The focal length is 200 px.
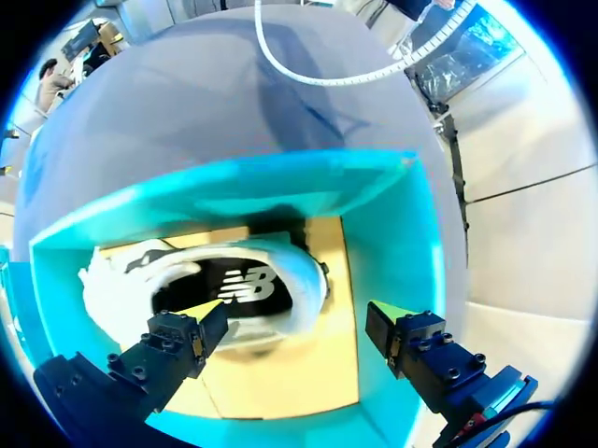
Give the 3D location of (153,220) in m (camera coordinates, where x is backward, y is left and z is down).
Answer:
(-0.119, 0.108, -0.006)

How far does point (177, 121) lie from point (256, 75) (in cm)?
14.2

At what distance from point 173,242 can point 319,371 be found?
24.0cm

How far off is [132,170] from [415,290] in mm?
354

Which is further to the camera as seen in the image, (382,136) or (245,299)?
(382,136)

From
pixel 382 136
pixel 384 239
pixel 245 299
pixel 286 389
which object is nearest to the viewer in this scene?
pixel 384 239

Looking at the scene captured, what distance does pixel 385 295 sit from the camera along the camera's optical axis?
0.144 metres

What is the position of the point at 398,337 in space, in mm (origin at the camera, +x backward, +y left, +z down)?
(-67, -43, 46)

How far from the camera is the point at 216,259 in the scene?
16.2 cm

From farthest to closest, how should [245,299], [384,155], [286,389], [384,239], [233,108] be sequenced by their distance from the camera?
[233,108], [286,389], [245,299], [384,239], [384,155]

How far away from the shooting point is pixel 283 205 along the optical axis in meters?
0.149

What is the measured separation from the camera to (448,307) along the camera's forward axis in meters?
0.239

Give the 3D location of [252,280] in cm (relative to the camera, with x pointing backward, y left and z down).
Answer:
(-16.5, 3.9, 4.5)

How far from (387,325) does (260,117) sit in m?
0.265

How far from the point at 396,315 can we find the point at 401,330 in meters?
0.015

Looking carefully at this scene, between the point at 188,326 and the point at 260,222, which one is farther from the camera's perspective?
the point at 260,222

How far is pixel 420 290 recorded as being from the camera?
0.325 ft

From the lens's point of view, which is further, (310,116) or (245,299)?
(310,116)

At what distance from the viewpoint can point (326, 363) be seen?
8.03 inches

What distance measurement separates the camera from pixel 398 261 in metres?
0.122

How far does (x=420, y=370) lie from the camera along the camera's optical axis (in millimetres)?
46

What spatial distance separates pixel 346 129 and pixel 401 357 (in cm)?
26.6

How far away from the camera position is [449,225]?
0.252 m
